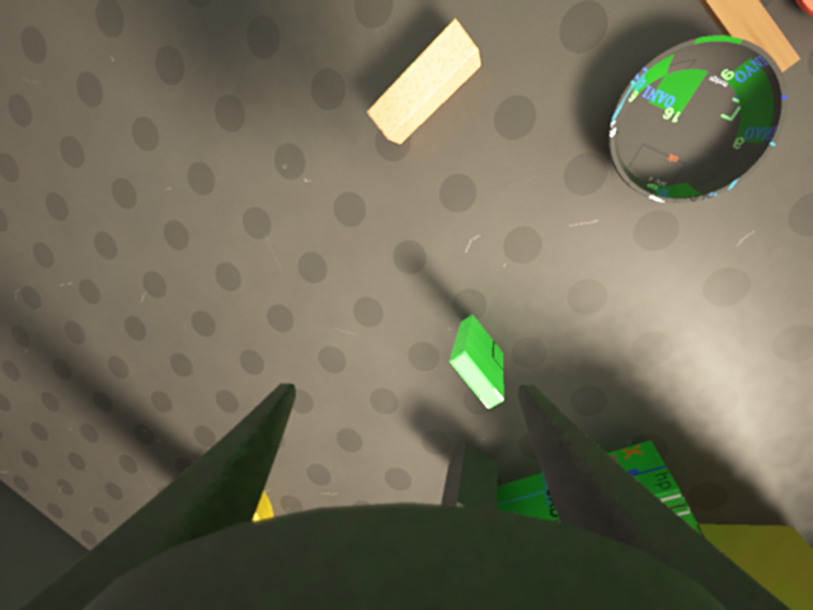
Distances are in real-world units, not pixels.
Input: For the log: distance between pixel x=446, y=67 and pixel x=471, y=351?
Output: around 13.8 cm
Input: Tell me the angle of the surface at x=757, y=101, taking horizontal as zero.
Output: around 66°
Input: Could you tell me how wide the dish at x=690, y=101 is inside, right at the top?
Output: around 6.3 cm
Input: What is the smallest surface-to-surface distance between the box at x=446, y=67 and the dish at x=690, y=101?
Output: around 6.8 cm
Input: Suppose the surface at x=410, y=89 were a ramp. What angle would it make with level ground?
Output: around 0°
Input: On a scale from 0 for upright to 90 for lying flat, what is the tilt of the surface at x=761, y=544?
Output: around 0°
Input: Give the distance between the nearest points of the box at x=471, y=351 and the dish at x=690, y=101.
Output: around 10.6 cm
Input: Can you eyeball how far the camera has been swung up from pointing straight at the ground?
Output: around 22°
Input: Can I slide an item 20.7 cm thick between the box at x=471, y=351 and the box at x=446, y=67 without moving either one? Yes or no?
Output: no
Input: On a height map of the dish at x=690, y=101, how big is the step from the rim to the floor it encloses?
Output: around 1.7 cm
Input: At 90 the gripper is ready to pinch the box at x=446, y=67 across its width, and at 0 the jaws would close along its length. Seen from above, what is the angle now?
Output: around 40°
